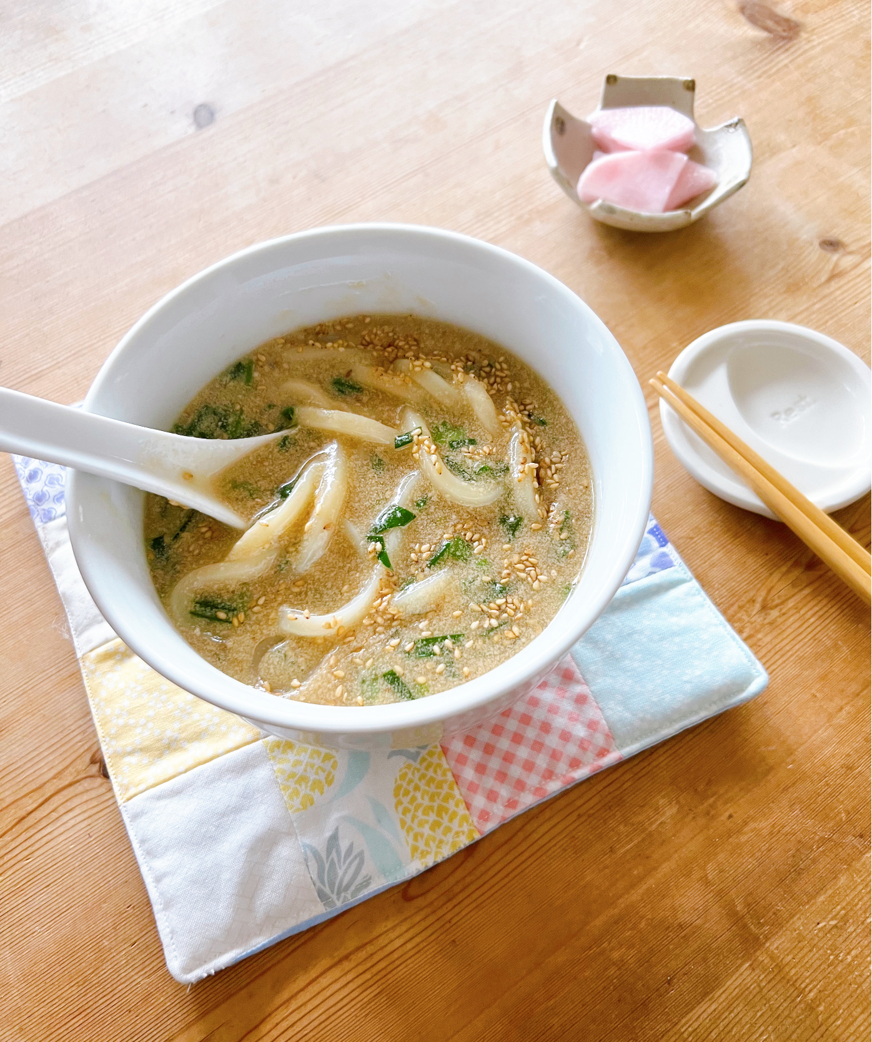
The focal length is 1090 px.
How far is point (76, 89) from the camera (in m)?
0.517
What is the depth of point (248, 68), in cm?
52.4
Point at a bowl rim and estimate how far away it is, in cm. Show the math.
Pixel: (375, 714)
Endpoints: (183, 689), (613, 338)
Apparent size = √((613 − 183)² + (689 − 338)²) = 555 px
Actual size ≈ 15.9 cm
Depth = focal length × actual size / apparent size = 1090 × 15.9 / 555 = 31.2 cm
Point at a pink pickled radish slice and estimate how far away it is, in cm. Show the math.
Pixel: (633, 179)
Endpoints: (578, 185), (680, 174)
Apparent size = √((680 − 578)² + (185 − 174)²) = 103 px
Actual size ≈ 4.5 cm
Depth = focal length × actual size / apparent size = 1090 × 4.5 / 103 = 47.6 cm
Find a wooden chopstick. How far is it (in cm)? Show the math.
Pixel: (774, 476)
Endpoints: (659, 372), (870, 564)
Apparent size = √((870 − 659)² + (564 − 372)²) = 285 px
Actual size ≈ 10.8 cm
Depth = focal length × actual size / apparent size = 1090 × 10.8 / 285 = 41.3 cm
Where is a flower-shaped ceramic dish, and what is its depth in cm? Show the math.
Pixel: (633, 94)
Endpoints: (542, 140), (750, 160)
Apparent size = √((750 − 542)² + (160 − 140)²) = 209 px
Actual size ≈ 9.4 cm
Depth = focal length × actual size / apparent size = 1090 × 9.4 / 209 = 49.0 cm
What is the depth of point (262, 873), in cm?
36.9
